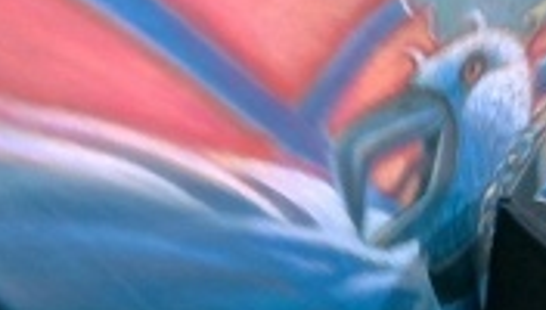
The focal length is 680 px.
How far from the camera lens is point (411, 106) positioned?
9.3 centimetres

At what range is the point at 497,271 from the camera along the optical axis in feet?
0.298

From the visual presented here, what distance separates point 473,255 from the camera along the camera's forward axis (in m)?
0.091

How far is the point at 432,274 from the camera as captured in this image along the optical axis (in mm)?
86
